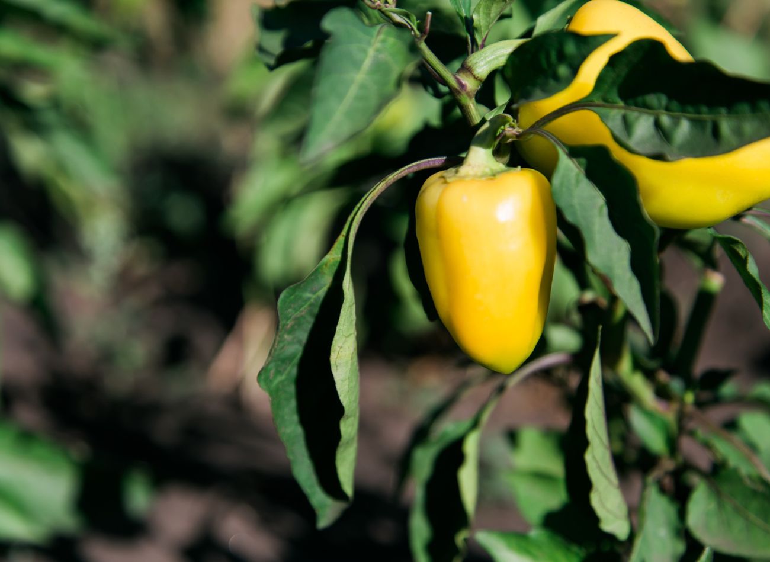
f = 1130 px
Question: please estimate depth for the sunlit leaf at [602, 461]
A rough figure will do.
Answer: 49 cm

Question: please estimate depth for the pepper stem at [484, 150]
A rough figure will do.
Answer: 45 cm

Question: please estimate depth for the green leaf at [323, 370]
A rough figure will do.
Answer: 50 cm

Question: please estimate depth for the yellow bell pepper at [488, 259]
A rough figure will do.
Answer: 44 cm

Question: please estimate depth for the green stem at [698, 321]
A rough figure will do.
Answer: 58 cm

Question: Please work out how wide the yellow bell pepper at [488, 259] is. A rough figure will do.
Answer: 5 cm

